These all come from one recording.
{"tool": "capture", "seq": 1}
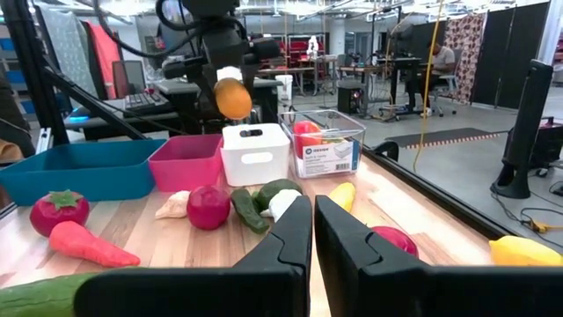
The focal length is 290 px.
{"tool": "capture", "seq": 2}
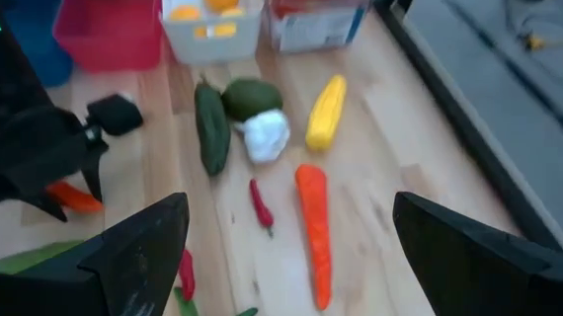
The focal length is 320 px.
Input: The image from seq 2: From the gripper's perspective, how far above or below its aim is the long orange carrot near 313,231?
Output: down: 134 mm
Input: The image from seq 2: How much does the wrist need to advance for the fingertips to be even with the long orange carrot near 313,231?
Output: about 184 mm
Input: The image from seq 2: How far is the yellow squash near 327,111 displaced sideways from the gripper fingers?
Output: right: 69 mm
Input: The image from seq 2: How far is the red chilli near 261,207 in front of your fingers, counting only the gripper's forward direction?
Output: about 215 mm
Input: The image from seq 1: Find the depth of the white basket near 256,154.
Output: about 553 mm
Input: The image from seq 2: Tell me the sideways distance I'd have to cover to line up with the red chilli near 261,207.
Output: left: 11 mm
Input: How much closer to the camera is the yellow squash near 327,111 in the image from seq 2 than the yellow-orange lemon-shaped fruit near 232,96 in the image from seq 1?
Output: 70 mm
